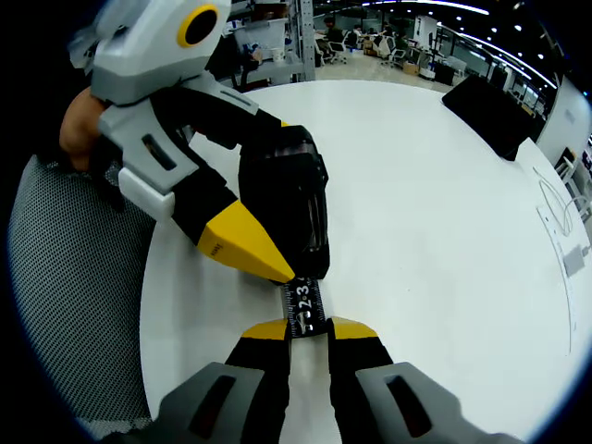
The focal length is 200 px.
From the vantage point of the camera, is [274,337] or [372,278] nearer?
[274,337]

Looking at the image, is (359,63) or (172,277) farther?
(359,63)

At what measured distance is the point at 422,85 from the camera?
2406 millimetres

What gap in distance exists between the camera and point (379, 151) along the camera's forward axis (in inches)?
8.47

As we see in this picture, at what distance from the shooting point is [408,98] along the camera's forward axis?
320mm

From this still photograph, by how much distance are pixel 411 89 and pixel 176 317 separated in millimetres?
626

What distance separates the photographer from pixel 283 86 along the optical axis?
0.369 meters

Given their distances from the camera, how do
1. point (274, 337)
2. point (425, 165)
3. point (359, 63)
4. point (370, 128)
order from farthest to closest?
point (359, 63)
point (370, 128)
point (425, 165)
point (274, 337)

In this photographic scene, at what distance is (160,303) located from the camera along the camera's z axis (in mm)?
134

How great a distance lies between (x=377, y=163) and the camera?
203mm

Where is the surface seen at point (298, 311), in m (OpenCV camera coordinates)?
(-0.003, 0.052, 0.114)

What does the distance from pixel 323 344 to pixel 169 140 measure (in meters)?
0.150

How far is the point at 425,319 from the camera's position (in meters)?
0.116

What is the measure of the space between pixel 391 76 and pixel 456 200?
153.04 inches

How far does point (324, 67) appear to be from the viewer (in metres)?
2.793

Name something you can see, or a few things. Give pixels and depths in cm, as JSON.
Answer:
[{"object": "blade", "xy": [302, 300], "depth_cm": 11.6}, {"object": "tape measure", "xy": [282, 198], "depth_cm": 9.5}]

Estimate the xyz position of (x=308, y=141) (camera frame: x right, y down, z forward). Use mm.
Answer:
(2, -45, 98)

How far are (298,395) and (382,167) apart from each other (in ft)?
0.738
